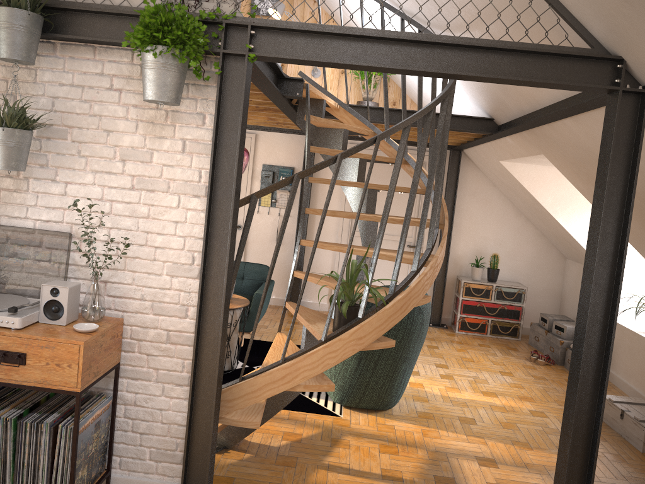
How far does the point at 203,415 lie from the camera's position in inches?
114

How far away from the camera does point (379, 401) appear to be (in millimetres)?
4371

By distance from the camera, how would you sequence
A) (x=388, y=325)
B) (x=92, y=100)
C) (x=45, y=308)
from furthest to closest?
1. (x=388, y=325)
2. (x=92, y=100)
3. (x=45, y=308)

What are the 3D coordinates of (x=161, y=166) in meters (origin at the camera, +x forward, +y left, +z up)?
(2.87, 0.83, 0.26)

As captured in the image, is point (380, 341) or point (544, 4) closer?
point (544, 4)

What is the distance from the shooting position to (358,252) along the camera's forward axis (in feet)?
12.5

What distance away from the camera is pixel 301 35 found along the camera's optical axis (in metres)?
2.74

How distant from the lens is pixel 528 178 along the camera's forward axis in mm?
6160

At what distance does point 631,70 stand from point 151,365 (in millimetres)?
2798

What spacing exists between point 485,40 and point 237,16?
1.23m

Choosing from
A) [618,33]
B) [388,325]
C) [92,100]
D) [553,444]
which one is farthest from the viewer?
[553,444]

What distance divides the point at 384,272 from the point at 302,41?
518cm

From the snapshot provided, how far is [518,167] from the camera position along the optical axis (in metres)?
6.16

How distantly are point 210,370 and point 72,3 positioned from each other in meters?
1.98

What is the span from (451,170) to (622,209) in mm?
4697

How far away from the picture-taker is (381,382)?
4320mm

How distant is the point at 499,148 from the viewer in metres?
5.71

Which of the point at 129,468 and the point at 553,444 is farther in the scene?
the point at 553,444

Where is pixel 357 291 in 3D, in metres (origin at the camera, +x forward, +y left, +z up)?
(3.52, -0.22, -0.46)

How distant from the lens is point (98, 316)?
109 inches

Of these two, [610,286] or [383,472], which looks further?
[383,472]

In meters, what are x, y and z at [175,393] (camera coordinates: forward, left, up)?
(2.94, 0.77, -0.92)

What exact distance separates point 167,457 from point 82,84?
2.00m
